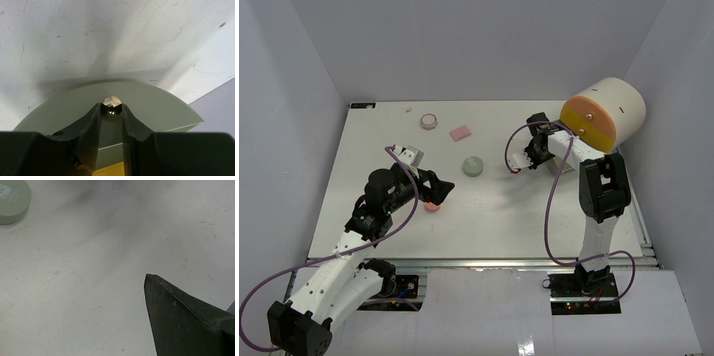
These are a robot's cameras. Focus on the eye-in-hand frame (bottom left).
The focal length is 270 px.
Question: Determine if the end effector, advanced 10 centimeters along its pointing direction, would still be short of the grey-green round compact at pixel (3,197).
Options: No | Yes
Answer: Yes

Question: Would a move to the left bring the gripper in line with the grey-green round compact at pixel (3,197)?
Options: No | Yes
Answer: Yes

